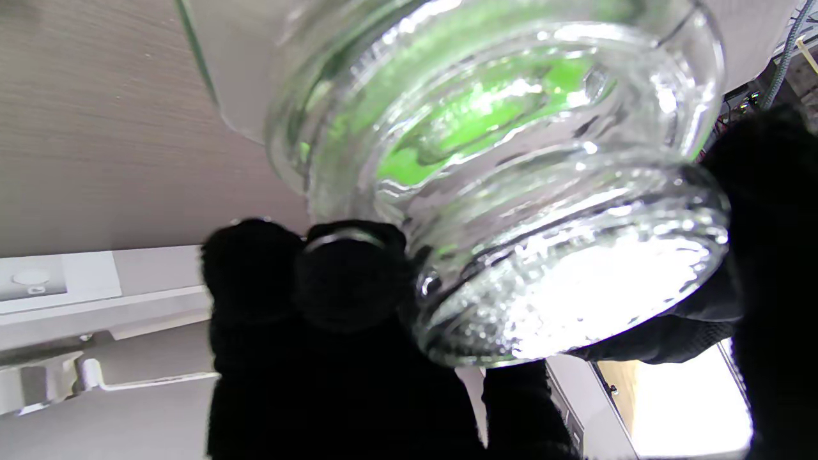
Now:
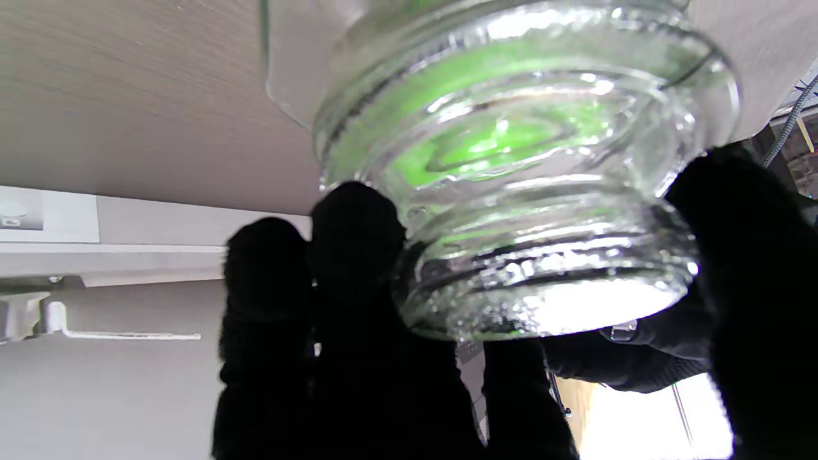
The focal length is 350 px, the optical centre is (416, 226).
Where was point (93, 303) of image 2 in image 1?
[126, 354]
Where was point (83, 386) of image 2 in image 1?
[127, 436]
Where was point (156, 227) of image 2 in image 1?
[174, 271]
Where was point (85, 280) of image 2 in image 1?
[114, 333]
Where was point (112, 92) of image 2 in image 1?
[104, 149]
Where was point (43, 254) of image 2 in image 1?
[70, 315]
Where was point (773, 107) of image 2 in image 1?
[770, 45]
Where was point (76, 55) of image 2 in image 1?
[62, 120]
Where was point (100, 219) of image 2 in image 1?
[119, 273]
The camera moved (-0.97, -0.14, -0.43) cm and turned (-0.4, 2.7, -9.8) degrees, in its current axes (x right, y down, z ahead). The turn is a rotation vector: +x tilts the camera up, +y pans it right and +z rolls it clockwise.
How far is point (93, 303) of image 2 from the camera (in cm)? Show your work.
Same point in image 1: (126, 354)
Lens distortion: small
Without the rotation = (126, 354) rotated by (0.4, -2.7, 9.8) degrees = (79, 302)
Shift in x = 79 - 93 = -14 px
Pixels from centre = 79 - 416 = -337 px
Depth = (focal length * move right - pixels from centre * move ahead) / shift = (350 * (-0.97) - (-337) * (-0.43)) / (-14) = (-339.5 - 144.91) / (-14) = -484.41 / (-14) = 34.6 cm
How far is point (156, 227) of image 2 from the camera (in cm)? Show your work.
Same point in image 1: (174, 271)
Lens distortion: small
Without the rotation = (174, 271) rotated by (0.4, -2.7, 9.8) degrees = (145, 225)
Shift in x = 145 - 156 = -11 px
Pixels from centre = 145 - 416 = -271 px
Depth = (focal length * move right - pixels from centre * move ahead) / shift = (350 * (-0.97) - (-271) * (-0.43)) / (-11) = (-339.5 - 116.53) / (-11) = -456.03 / (-11) = 41.5 cm
